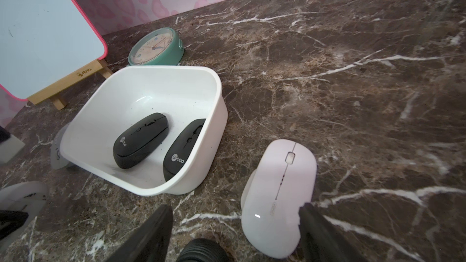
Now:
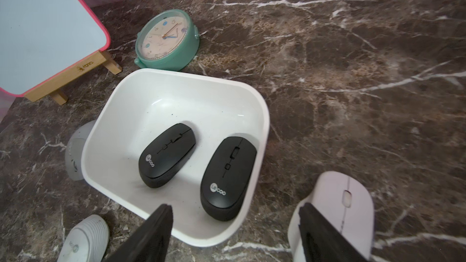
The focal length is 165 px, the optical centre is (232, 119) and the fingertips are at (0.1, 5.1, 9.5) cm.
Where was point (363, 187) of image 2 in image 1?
[309, 152]
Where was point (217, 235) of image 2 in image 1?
[163, 184]
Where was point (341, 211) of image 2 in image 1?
[283, 167]
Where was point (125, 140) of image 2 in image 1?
[107, 133]
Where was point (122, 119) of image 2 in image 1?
[106, 111]
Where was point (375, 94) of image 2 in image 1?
[324, 78]
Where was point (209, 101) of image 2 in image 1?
[183, 93]
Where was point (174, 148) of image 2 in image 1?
[147, 131]
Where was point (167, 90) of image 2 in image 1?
[148, 86]
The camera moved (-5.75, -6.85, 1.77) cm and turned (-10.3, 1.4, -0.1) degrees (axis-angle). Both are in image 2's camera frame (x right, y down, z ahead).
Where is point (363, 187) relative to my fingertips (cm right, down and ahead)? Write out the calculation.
Match in image 1: (309, 152)
Lens distortion: small
Without the rotation = (309, 152) rotated by (10.3, -1.4, 0.1) degrees = (303, 122)
Shift in y = 122 − 187 = -65 px
Pixels from centre = 122 − 119 = 3 px
Depth = (focal length × move down − pixels from centre × move ahead) ÷ shift = (165 × (-6.85) − 3 × 1.77) ÷ (-65) = (-1130.25 − 5.31) ÷ (-65) = -1135.56 ÷ (-65) = 17.5 cm
Right of the camera ≈ 13.9 cm
Down from the camera ≈ 6.7 cm
Offset = (right, down, depth) − fingertips = (13.9, 6.7, 17.5) − (0.1, 5.1, 9.5) = (13.8, 1.6, 8.0) cm
Between the fingers? no
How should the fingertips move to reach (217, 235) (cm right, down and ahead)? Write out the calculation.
Match in image 1: (163, 184)
Lens distortion: small
Without the rotation = (163, 184) rotated by (10.3, -1.4, 0.1) degrees = (162, 152)
Shift in y = 152 − 235 = -83 px
Pixels from centre = 152 − 119 = 33 px
Depth = (focal length × move down − pixels from centre × move ahead) ÷ shift = (165 × (-6.85) − 33 × 1.77) ÷ (-83) = (-1130.25 − 58.41) ÷ (-83) = -1188.66 ÷ (-83) = 14.3 cm
Right of the camera ≈ -1.3 cm
Down from the camera ≈ 9.4 cm
Offset = (right, down, depth) − fingertips = (-1.3, 9.4, 14.3) − (0.1, 5.1, 9.5) = (-1.4, 4.3, 4.8) cm
Between the fingers? no
